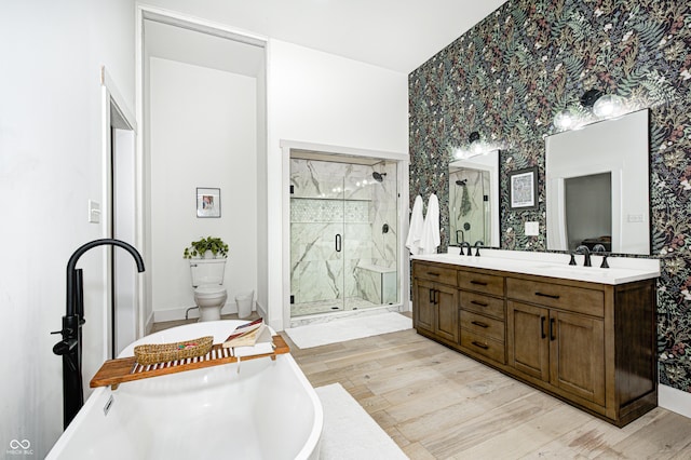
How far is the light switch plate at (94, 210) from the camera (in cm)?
175.7
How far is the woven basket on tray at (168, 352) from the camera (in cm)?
151.2
